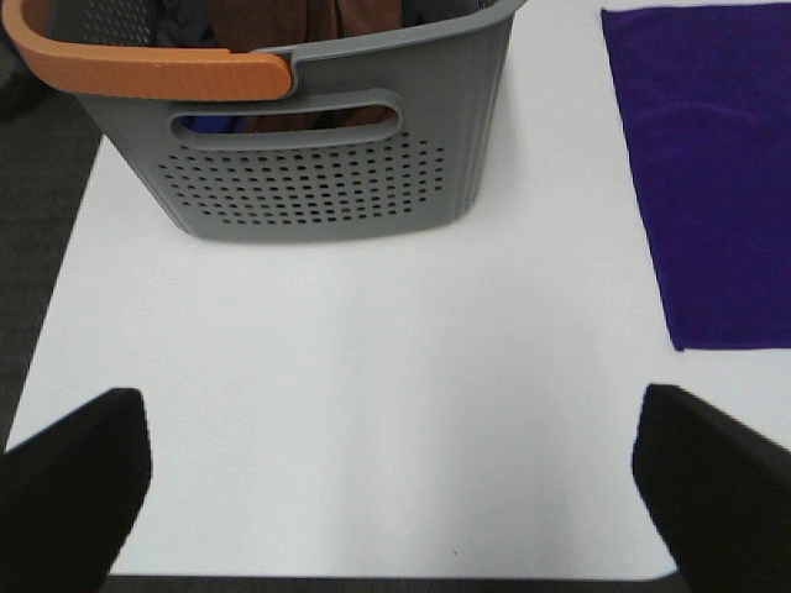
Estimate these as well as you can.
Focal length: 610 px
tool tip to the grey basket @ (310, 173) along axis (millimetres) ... 279
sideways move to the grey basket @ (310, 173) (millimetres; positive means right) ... -48
